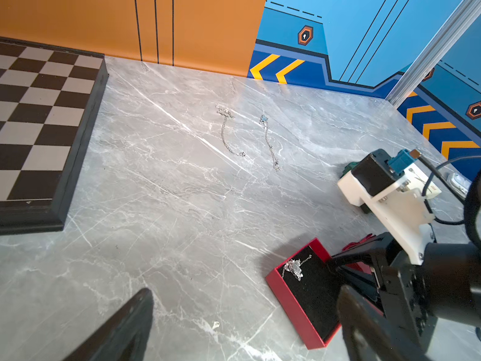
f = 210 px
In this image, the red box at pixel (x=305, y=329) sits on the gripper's right.
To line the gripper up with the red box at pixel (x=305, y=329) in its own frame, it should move 6.2 centimeters to the right and 14.3 centimeters down.
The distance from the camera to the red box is 21.9 centimeters.
